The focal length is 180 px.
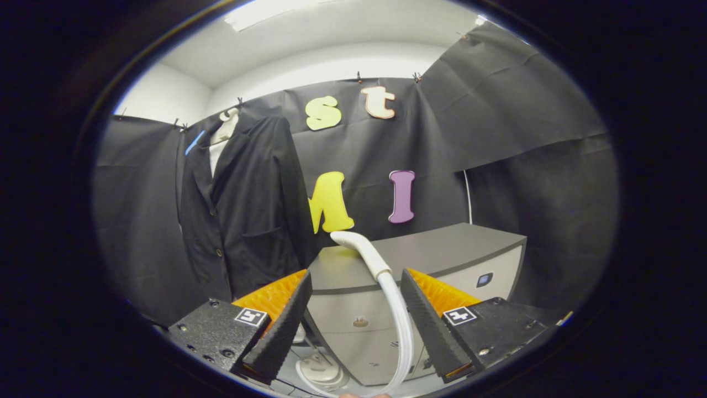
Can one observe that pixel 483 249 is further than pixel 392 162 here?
No

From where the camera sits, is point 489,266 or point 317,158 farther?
point 317,158

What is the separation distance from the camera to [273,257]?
0.368m

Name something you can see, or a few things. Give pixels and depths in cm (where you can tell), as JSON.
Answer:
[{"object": "thin white cable", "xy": [468, 197]}, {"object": "black jacket", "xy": [246, 204], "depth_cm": 38.0}, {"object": "grey cabinet", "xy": [442, 249]}, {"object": "small knob", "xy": [359, 321], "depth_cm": 27.8}, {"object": "small dark panel", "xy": [484, 279], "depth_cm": 28.7}]

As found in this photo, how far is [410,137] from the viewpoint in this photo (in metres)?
0.960

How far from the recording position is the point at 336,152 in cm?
92.3

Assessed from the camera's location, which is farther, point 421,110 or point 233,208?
point 421,110

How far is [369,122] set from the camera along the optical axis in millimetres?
935

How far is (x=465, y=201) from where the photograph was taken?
93.4 cm

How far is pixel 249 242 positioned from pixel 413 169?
90.1cm

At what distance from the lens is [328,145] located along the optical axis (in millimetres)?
923

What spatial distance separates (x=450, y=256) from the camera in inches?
13.69

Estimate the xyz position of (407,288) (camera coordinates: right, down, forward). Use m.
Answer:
(0.040, 0.081, 0.124)

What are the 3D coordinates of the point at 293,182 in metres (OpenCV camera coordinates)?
(-0.169, -0.055, 0.440)

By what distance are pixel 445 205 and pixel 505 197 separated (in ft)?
1.254

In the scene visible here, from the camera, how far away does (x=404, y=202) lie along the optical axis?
960 millimetres

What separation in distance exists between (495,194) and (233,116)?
1.193 metres

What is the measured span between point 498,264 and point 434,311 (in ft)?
1.202
